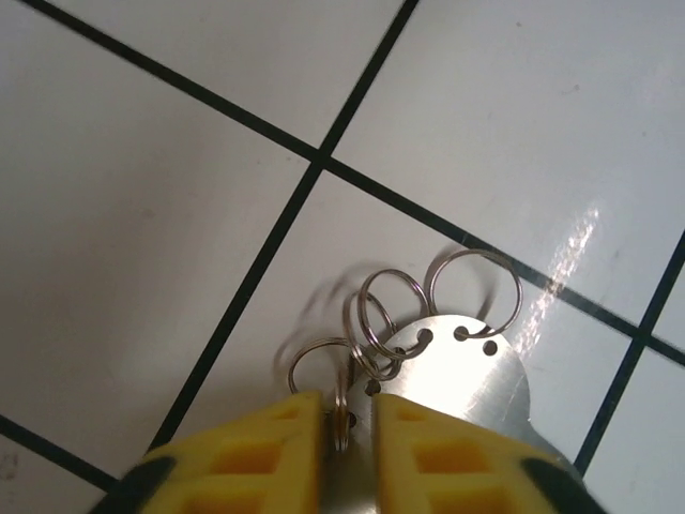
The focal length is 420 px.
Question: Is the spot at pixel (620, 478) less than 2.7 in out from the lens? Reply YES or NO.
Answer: NO

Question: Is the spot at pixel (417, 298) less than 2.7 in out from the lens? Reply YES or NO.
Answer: NO

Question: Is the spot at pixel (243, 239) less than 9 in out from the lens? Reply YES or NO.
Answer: YES

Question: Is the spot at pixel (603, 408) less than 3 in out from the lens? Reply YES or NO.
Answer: NO

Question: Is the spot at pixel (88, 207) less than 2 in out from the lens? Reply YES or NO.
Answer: NO

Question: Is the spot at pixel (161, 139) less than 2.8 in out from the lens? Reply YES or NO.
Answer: NO

